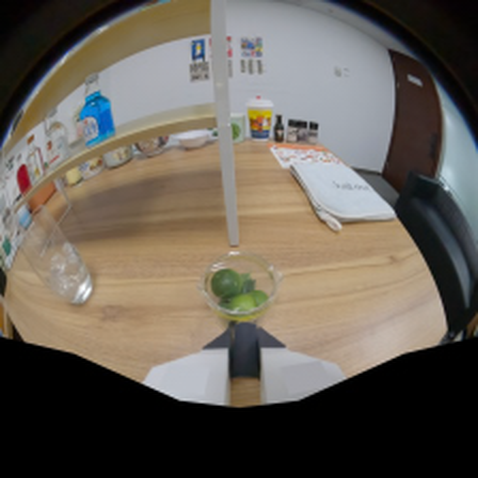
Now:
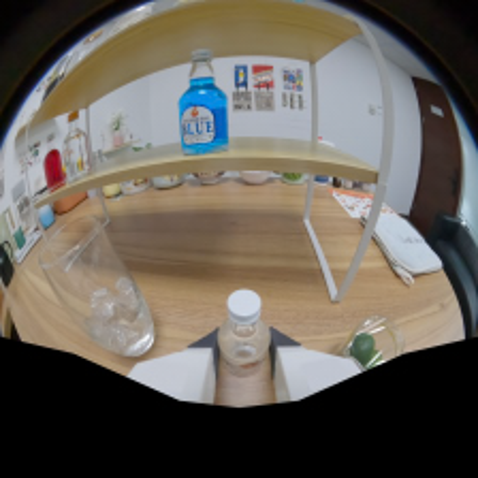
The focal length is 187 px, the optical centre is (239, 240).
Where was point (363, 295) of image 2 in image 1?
[269, 239]
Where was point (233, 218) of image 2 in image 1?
[163, 182]
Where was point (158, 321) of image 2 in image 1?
[95, 273]
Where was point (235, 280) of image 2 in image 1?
[151, 234]
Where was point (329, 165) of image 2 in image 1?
[165, 126]
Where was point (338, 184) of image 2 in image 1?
[280, 139]
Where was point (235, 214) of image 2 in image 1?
[166, 178]
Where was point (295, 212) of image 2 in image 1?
[222, 168]
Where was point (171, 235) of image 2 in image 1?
[113, 206]
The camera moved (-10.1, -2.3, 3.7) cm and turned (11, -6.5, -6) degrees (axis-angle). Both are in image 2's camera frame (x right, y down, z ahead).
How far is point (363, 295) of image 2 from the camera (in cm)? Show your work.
Match in image 1: (269, 239)
Lens distortion: too large to triangulate
Estimated depth ≈ 20.0 cm
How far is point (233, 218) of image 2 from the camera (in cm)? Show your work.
Match in image 1: (163, 182)
Lens distortion: too large to triangulate
Estimated depth ≈ 37.4 cm
